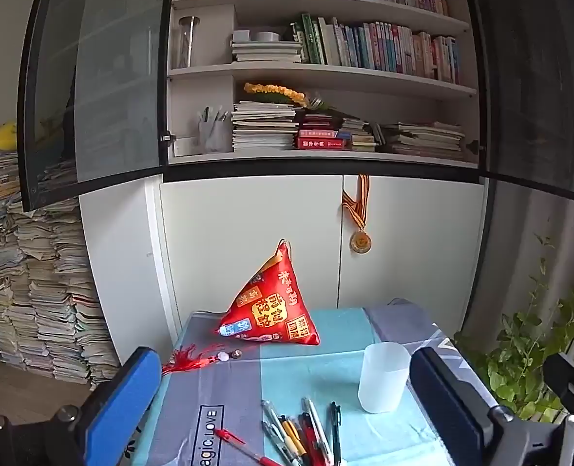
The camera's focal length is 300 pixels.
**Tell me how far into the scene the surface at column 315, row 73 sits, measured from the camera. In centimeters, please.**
80.4 cm

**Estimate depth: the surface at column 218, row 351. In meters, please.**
0.541 m

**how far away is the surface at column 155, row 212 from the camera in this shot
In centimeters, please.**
78.7 cm

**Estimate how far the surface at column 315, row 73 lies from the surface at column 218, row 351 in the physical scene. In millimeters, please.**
788 mm

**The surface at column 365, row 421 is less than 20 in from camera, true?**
Yes

